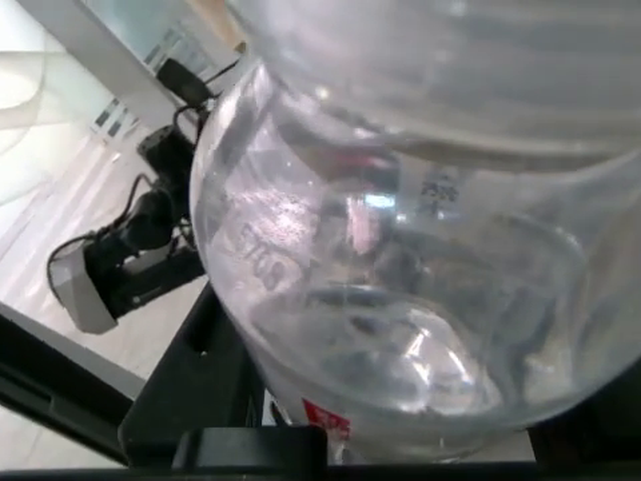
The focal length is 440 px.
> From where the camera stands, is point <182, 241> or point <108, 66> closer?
Looking at point <182, 241> and point <108, 66>, what sits nearer the lens is point <182, 241>.
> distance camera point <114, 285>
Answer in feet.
Point <114, 285> has a depth from the camera of 1.7 feet.
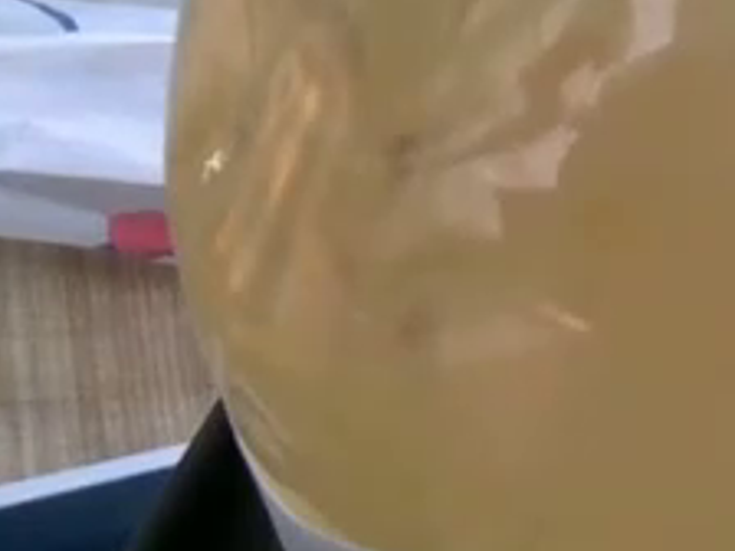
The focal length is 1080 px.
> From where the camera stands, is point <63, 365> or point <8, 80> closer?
Looking at point <63, 365> and point <8, 80>, what sits nearer the lens is point <8, 80>.
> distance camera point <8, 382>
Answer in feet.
Point <8, 382> has a depth from the camera of 0.7 feet.
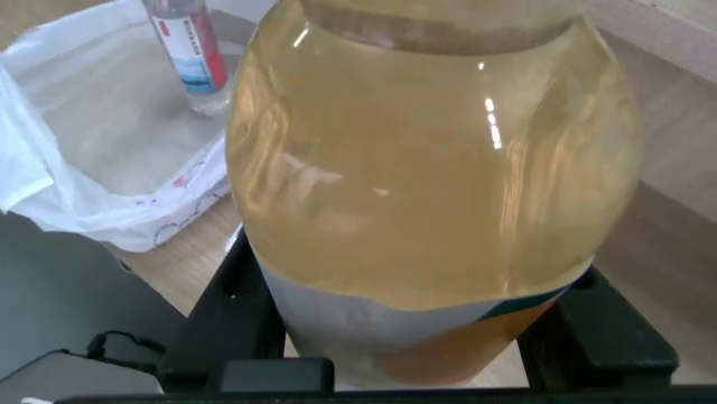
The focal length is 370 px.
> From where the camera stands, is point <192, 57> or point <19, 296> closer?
Looking at point <192, 57> and point <19, 296>, what sits nearer the lens is point <192, 57>.
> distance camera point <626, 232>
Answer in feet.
Point <626, 232> has a depth from the camera of 1.4 feet.
